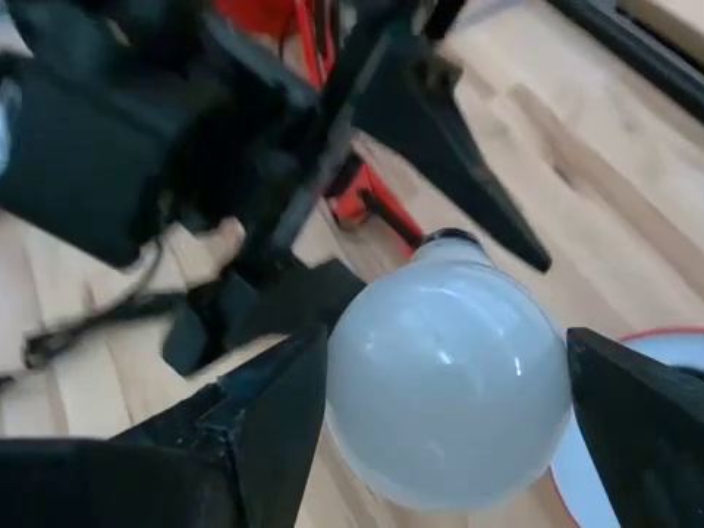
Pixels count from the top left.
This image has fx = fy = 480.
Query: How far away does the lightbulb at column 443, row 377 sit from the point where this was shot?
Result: ~0.101 m
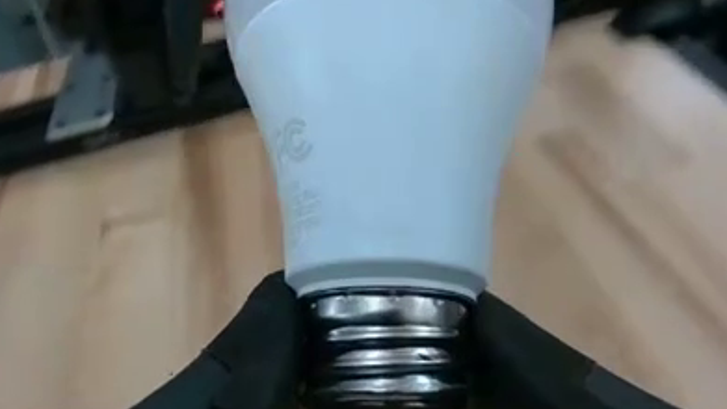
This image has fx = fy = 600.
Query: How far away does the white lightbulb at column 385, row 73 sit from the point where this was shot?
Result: ~0.098 m
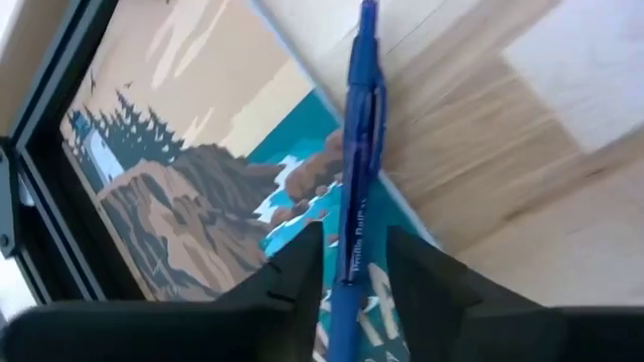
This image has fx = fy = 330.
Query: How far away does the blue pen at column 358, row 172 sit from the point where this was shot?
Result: ~0.117 m
